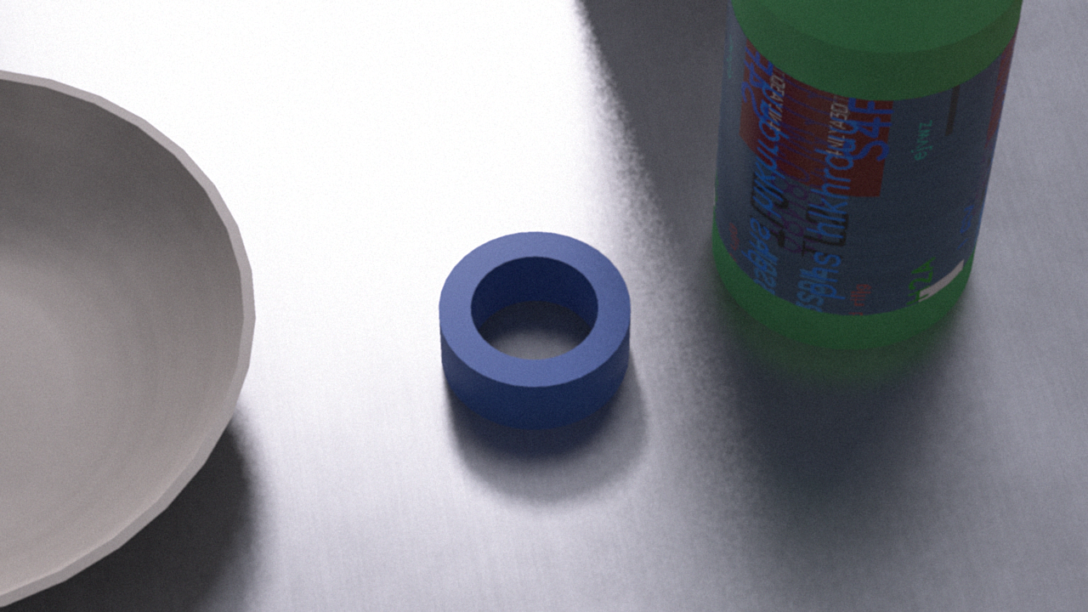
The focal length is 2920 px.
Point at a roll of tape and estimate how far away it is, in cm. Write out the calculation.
Location: (535, 279)
Endpoints: (534, 231), (534, 429)
Size in pixels = 429 − 231 = 198 px
Physical size ≈ 5.2 cm
Distance = focal length × physical size / size in pixels = 2920 × 5.2 / 198 = 76.7 cm
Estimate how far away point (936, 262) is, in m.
0.724
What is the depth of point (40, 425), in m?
0.727
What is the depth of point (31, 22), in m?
0.812
